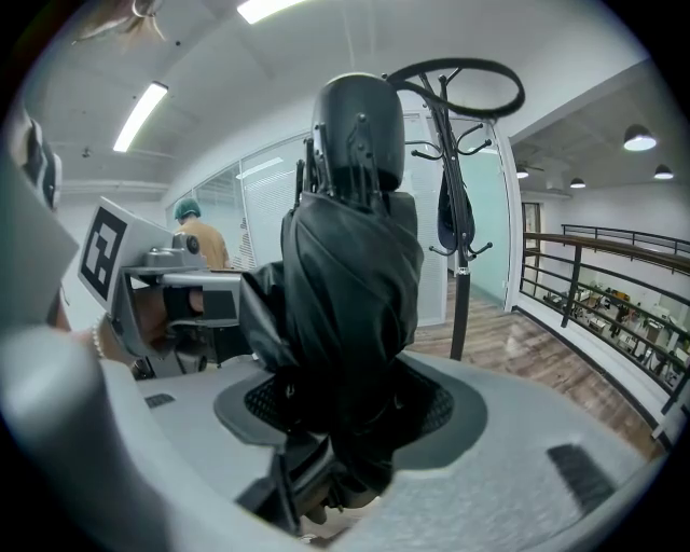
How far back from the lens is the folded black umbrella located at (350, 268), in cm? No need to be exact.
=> About 7 cm.
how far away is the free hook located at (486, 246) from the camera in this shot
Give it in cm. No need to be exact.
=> About 47 cm.
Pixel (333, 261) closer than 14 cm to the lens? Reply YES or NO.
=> YES.
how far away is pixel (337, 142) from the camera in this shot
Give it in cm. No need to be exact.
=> About 7 cm.
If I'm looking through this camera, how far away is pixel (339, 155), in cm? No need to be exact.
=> 7 cm, roughly.
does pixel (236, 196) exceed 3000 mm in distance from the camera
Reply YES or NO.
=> NO.
